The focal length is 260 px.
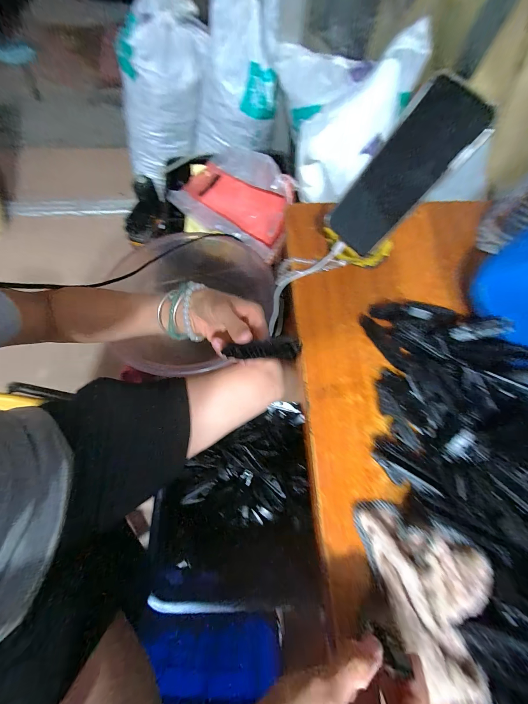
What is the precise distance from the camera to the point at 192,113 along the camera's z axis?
0.857m

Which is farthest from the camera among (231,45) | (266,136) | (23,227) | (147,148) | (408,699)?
(23,227)

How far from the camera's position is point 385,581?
0.762ft

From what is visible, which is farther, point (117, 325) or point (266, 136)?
point (266, 136)

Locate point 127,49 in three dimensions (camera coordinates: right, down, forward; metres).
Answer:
(-0.410, -0.909, 0.771)

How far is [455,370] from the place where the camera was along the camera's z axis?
289 mm

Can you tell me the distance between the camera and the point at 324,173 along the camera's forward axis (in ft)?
1.532

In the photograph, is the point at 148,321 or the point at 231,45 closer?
the point at 148,321

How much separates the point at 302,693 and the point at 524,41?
120.1 centimetres

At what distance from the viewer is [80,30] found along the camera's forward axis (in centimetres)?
162.9

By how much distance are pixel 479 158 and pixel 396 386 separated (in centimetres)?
64.5

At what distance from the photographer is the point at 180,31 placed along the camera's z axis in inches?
28.87

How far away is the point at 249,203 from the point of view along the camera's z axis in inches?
30.33

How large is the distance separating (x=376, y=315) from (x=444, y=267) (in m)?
0.154

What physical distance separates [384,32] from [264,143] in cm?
53.8

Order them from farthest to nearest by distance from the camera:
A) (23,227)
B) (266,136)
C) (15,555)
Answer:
(23,227), (266,136), (15,555)

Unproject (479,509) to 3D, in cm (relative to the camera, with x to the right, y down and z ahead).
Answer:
(20.1, 14.7, 24.0)

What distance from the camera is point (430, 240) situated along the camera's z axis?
1.309 feet

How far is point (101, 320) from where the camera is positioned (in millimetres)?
322

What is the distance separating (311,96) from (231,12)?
0.300 m

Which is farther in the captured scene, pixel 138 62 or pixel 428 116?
pixel 138 62

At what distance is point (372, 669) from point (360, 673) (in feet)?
0.035

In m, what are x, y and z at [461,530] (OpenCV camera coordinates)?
(0.186, 0.168, 0.241)
